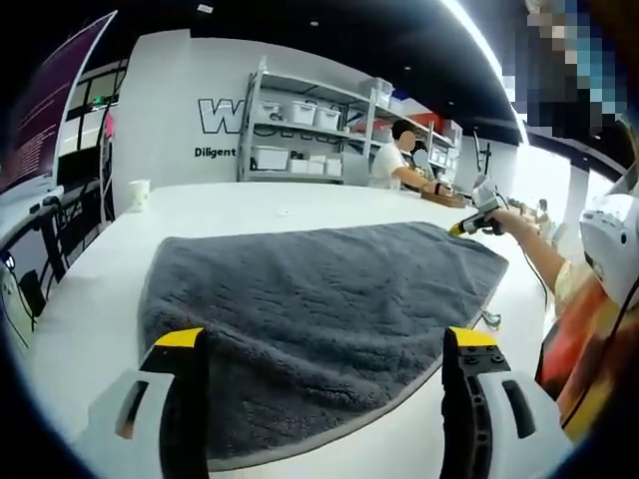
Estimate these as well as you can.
What is the distance between the camera and the point at [357, 375] (cm)? Answer in a sentence. -> Its depth is about 13.0 centimetres.
If I drew a straight line from the point at [367, 342] to the point at [413, 244], how long would it be (cm)? Tell me briefly. -> Just about 30.0 centimetres.
how far away is the point at [367, 342] from the camera in this shot
Give it in cm. Tell me briefly. -> Estimated at 16.6 centimetres.
